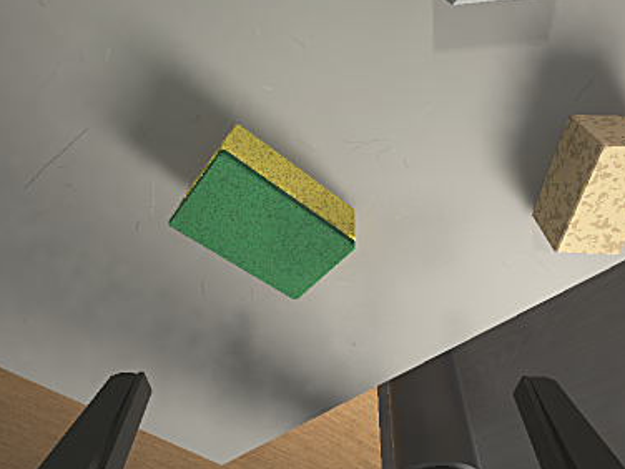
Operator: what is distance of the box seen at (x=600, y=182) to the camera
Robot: 18.7 centimeters.
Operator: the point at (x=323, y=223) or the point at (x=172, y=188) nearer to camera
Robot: The point at (x=323, y=223).
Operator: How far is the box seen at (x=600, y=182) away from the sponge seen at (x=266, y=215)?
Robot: 16.1 centimeters.
